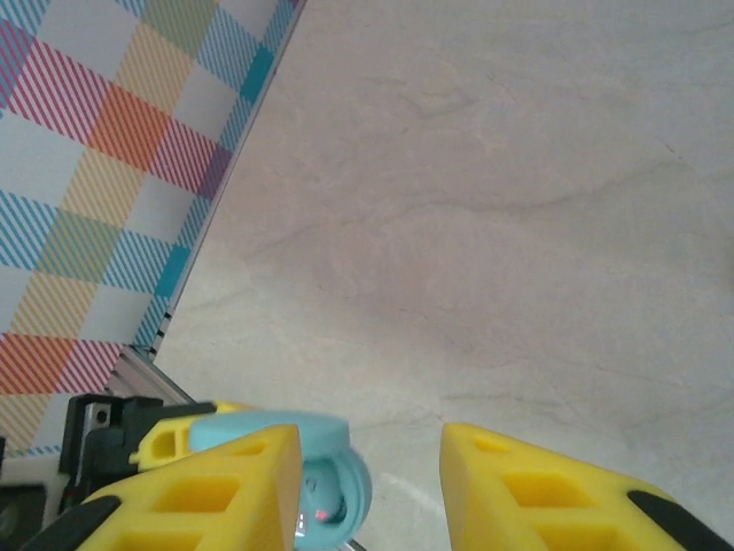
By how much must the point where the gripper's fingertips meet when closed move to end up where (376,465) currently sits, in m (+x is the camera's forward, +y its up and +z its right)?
(0.357, -0.153, 0.014)

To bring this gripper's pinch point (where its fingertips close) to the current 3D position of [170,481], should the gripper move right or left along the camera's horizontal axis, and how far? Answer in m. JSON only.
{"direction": "left", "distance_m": 0.031}

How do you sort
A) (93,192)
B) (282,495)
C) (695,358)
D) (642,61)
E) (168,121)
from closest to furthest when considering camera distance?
(282,495), (695,358), (642,61), (93,192), (168,121)

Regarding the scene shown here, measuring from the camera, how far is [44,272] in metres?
0.580

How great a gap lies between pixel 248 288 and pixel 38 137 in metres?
0.302

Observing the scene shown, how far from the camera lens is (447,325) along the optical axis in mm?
443

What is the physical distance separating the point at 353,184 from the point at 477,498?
49.7 centimetres

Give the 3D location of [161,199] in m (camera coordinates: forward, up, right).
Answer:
(0.672, 0.117, -0.300)

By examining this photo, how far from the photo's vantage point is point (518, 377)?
0.399 m

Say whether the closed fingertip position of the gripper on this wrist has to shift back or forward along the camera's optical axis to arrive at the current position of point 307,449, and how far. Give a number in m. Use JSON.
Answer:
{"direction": "forward", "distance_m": 0.046}

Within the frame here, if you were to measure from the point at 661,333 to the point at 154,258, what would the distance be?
0.660 metres

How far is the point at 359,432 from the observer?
46.7cm

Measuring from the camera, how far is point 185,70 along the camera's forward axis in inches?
25.04

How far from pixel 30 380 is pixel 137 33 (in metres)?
0.484

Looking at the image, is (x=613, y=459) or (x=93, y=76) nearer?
(x=613, y=459)

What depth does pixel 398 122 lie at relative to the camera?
0.525 m

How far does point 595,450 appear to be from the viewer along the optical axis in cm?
35.7

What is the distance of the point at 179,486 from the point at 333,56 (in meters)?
0.629

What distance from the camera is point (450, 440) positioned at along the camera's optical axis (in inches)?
3.25

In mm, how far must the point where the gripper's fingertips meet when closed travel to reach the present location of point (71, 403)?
178

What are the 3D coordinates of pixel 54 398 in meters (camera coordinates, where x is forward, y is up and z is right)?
(0.646, -0.176, -0.445)

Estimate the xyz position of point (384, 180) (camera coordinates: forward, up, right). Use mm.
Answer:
(517, 110, 26)

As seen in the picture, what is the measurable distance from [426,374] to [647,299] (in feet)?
0.665

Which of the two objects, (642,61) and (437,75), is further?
(437,75)

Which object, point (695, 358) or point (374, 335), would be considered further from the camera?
point (374, 335)

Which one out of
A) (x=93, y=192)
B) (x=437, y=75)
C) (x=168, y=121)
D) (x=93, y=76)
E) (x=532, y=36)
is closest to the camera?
(x=532, y=36)

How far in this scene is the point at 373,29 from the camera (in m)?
0.577
